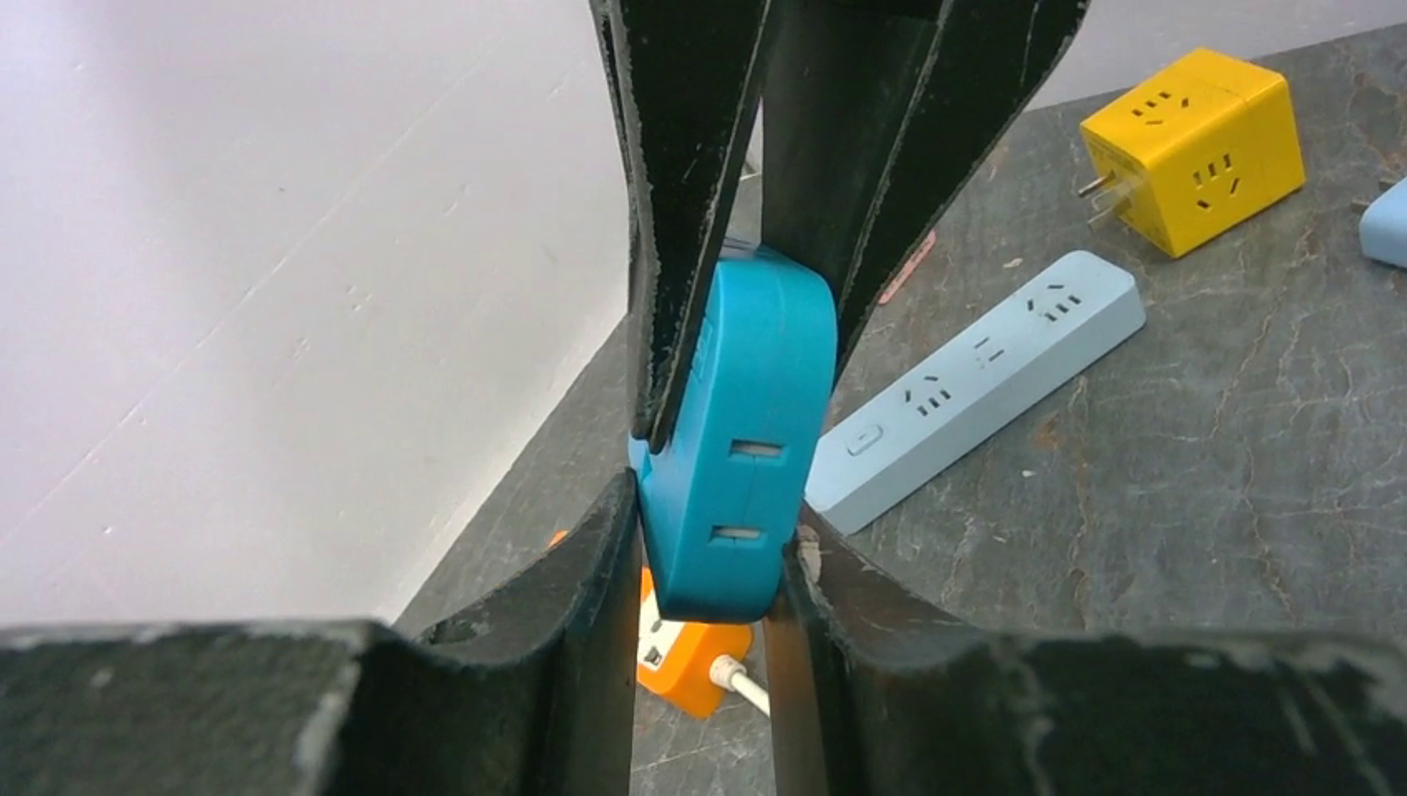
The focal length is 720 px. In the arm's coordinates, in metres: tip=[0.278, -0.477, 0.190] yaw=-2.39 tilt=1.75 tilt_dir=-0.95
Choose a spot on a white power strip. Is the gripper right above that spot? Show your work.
White power strip: pixel (1062, 322)
Where the gripper would land: (1016, 790)
Offset right in the picture ≈ 0.091 m
Offset up in the picture ≈ 0.162 m
Picture right, in the arm's axes = (cos(yaw), sin(yaw)) = (cos(-2.39), sin(-2.39)) = (-0.731, -0.683)
Picture up, in the arm's axes = (-sin(yaw), cos(yaw)) = (0.683, -0.731)
Move = offset right × picture right + offset up × picture up = 0.091 × (-0.731, -0.683) + 0.162 × (0.683, -0.731) = (0.044, -0.181) m
New position = tip + move = (0.278, -0.477) + (0.044, -0.181) = (0.322, -0.658) m
Distance to move = √(0.044² + (-0.181)²) = 0.186 m
Lined up (within 0.02 m)? 0.186 ≥ 0.02, so no
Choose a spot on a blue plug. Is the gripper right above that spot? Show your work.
Blue plug: pixel (1374, 224)
Where the gripper would land: (1016, 790)
Offset right in the picture ≈ 0.197 m
Offset up in the picture ≈ 0.138 m
Picture right, in the arm's axes = (cos(yaw), sin(yaw)) = (cos(-2.39), sin(-2.39)) = (-0.731, -0.683)
Picture up, in the arm's axes = (-sin(yaw), cos(yaw)) = (0.683, -0.731)
Move = offset right × picture right + offset up × picture up = 0.197 × (-0.731, -0.683) + 0.138 × (0.683, -0.731) = (-0.050, -0.235) m
New position = tip + move = (0.278, -0.477) + (-0.050, -0.235) = (0.228, -0.712) m
Distance to move = √((-0.050)² + (-0.235)²) = 0.240 m
Lined up (within 0.02 m)? 0.240 ≥ 0.02, so no
